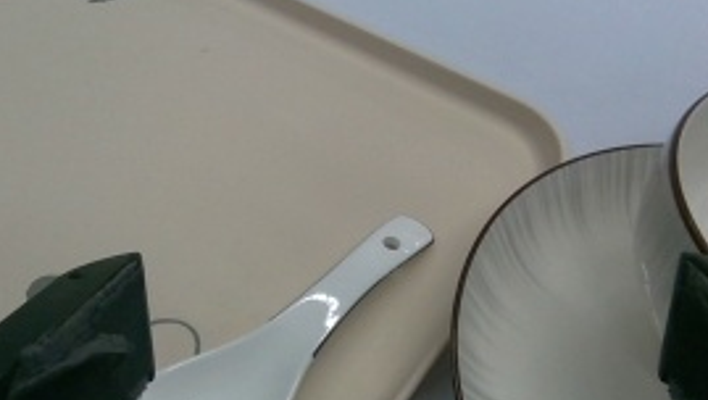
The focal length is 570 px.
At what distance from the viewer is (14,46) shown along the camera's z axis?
0.943 feet

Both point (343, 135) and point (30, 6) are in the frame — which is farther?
point (30, 6)

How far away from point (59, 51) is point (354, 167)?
6.37 inches

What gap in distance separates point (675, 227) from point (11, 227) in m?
0.222

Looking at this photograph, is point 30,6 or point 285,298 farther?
point 30,6

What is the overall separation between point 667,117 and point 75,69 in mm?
279

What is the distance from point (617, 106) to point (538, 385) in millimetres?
156

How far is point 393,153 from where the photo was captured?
0.244 m

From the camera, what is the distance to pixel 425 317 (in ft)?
0.639

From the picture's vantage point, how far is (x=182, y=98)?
26.4 centimetres

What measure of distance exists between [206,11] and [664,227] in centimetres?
25.0

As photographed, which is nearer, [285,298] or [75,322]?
[75,322]

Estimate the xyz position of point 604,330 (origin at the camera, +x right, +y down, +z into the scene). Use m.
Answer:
(0.083, 0.043, 0.187)

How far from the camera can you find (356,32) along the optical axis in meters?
0.286

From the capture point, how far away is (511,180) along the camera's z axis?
23.5 centimetres

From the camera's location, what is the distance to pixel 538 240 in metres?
0.196

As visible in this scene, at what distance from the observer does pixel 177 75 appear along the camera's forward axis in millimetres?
275

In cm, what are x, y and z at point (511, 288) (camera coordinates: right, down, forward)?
(5.2, 2.9, 18.7)

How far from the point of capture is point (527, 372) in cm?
17.5

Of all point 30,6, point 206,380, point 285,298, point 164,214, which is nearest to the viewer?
point 206,380

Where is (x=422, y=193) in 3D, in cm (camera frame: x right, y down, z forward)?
(2.7, -0.2, 23.1)

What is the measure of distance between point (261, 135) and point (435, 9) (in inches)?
5.15

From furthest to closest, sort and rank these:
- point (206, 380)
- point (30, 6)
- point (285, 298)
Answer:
point (30, 6) → point (285, 298) → point (206, 380)
